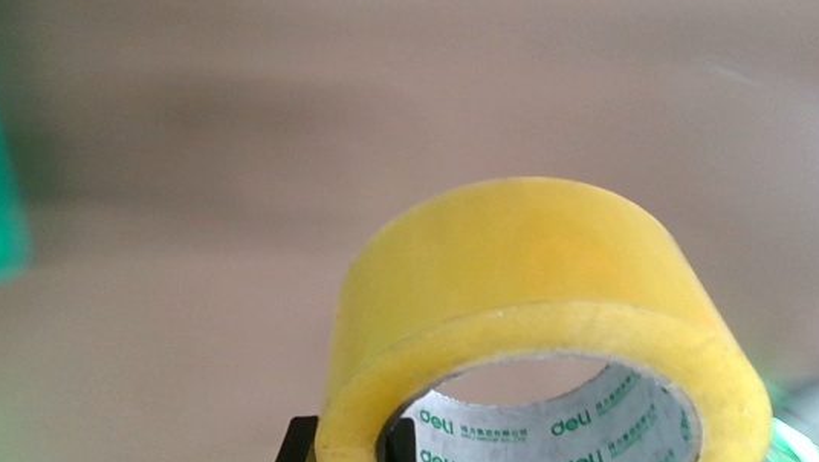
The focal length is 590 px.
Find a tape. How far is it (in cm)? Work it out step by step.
Location: (526, 266)
Edges: (331, 353), (754, 371)
Span in the image = √((754 - 331)² + (371 - 353)²) = 423 px
Physical span ≈ 9.3 cm
Distance from the camera = focal length · physical span / span in the image = 590 · 9.3 / 423 = 13.0 cm
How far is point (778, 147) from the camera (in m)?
0.511
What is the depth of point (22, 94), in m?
0.348
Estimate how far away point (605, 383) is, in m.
0.187
